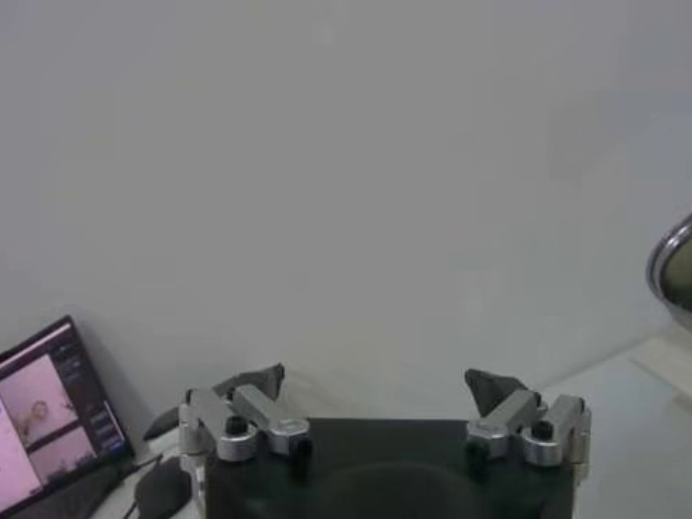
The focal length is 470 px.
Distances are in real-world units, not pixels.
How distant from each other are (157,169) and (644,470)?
72.1cm

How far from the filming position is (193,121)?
0.668 metres

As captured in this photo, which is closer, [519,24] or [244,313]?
[519,24]

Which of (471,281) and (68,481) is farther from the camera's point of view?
(68,481)

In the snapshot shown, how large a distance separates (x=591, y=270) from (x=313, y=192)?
407 mm

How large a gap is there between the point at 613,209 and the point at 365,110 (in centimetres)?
36.4

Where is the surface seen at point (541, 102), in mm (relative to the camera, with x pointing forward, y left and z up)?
(600, -257, 206)

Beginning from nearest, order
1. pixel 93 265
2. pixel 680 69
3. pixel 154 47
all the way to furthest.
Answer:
pixel 680 69 < pixel 154 47 < pixel 93 265

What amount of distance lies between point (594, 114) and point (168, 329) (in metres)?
0.691

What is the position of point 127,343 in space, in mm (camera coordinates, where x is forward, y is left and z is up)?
(756, 353, -136)

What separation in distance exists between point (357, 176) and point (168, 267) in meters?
0.322

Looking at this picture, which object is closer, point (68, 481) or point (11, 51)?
point (11, 51)

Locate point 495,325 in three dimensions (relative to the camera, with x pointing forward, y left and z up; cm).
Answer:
(67.1, -21.8, -9.6)

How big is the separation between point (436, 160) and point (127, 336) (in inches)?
21.85

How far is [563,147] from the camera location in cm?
60.8

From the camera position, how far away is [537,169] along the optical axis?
0.619 meters

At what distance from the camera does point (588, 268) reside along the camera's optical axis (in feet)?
2.097

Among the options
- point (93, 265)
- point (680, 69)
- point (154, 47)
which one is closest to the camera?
point (680, 69)

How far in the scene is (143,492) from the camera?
1.699 ft

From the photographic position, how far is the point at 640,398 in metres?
0.556

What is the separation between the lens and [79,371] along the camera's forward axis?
2.437 ft

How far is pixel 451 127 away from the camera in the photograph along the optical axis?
62.2cm

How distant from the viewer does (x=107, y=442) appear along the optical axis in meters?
0.741
